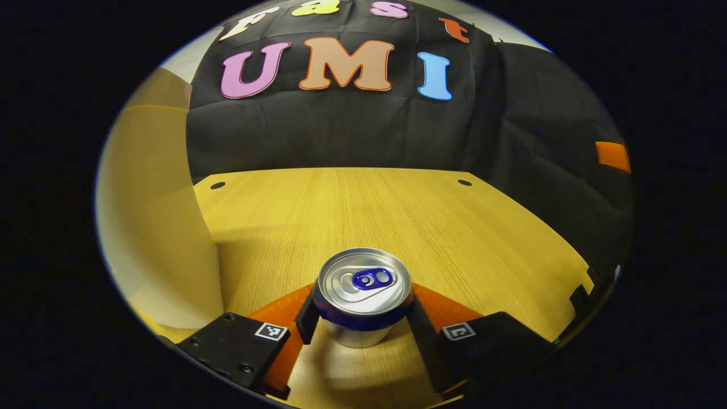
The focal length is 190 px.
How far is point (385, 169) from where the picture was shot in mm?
628

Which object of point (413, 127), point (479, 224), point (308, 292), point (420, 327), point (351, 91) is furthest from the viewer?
point (413, 127)

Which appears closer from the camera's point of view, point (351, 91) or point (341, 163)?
point (351, 91)

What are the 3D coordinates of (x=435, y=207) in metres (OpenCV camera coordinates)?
(0.164, 0.005, 0.384)

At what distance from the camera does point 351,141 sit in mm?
653

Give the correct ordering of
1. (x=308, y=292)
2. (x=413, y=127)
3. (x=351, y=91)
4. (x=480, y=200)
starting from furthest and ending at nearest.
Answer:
(x=413, y=127) > (x=351, y=91) > (x=480, y=200) > (x=308, y=292)

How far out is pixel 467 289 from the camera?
0.584ft

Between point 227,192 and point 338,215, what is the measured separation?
33.4 centimetres

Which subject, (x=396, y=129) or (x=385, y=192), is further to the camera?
(x=396, y=129)

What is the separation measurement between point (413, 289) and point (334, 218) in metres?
0.227

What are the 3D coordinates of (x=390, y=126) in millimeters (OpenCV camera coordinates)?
(106, -349, 628)

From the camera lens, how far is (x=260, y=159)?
62.1 centimetres

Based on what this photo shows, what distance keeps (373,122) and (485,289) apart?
66.8 cm

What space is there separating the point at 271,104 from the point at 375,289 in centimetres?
73.3

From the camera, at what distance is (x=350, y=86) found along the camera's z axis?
51.8 cm

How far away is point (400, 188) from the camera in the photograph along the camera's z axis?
473 millimetres

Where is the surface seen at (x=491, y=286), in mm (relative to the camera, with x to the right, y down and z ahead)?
(177, 126, 177)

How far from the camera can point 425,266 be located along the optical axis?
222 millimetres

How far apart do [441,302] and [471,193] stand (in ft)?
1.623

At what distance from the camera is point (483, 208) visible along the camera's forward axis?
0.395 m

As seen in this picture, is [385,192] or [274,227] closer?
[274,227]

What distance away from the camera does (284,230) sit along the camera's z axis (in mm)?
275

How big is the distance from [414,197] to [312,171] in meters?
0.347
